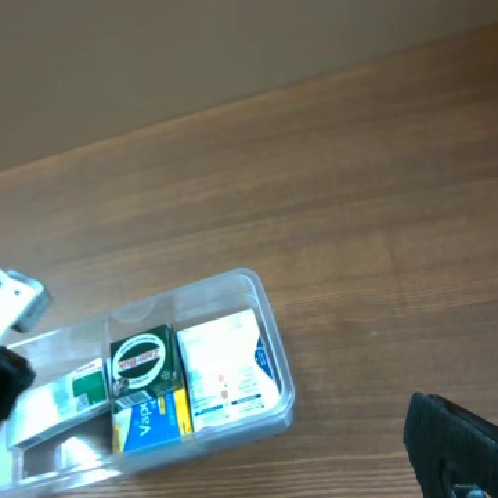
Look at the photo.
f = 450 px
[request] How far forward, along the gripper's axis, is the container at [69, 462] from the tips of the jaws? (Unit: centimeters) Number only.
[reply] 25.1
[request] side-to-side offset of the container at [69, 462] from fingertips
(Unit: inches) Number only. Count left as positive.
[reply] 5.4
